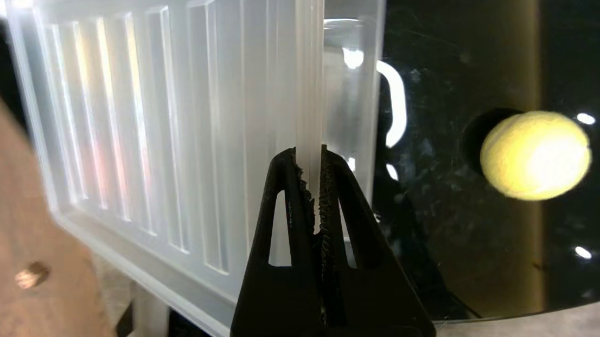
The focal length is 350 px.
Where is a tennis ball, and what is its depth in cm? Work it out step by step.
Position in the image: (536, 151)
Edge pixels: (529, 112), (541, 199)
Size in the image = √((541 − 529)² + (199 − 112)²) = 88 px
Actual size ≈ 6.2 cm
Distance = focal length × actual size / size in the image = 350 × 6.2 / 88 = 24.7 cm
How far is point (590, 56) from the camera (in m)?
0.262
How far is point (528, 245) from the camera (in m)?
0.303
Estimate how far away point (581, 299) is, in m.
0.303
